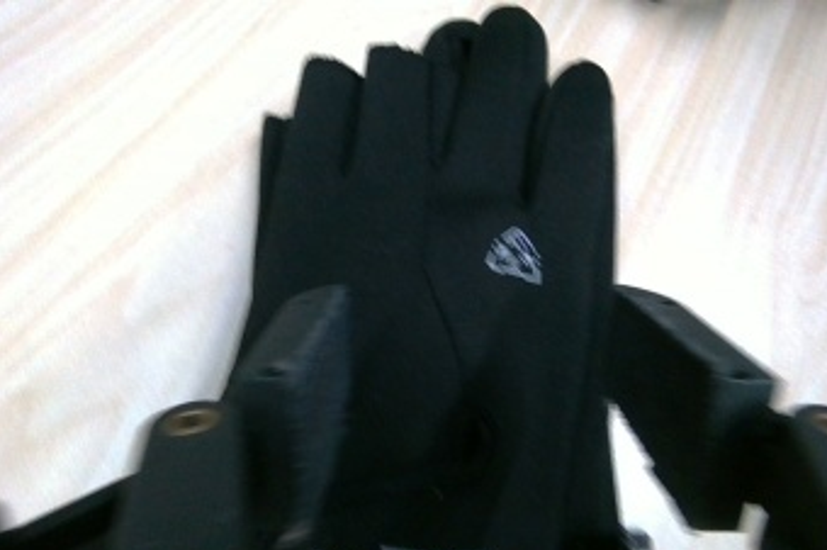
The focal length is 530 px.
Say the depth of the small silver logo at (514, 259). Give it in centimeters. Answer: Approximately 14.2 cm
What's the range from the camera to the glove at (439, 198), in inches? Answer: Approximately 5.8 in
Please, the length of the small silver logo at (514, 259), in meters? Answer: Approximately 0.017 m
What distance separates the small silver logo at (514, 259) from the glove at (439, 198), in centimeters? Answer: Approximately 2.7 cm
